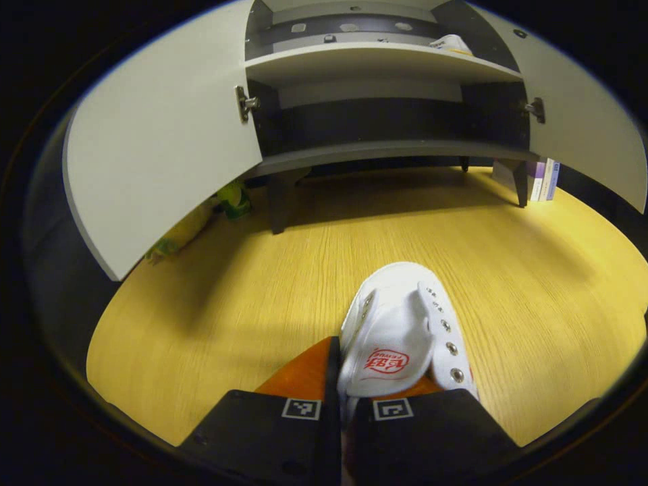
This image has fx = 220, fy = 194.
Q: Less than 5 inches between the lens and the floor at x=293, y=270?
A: No.
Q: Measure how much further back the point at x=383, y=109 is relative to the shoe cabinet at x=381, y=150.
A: 6.8 inches.
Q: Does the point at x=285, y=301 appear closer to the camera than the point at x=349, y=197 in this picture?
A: Yes.
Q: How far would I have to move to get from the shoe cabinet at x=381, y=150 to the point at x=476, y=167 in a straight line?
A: 18.3 inches.
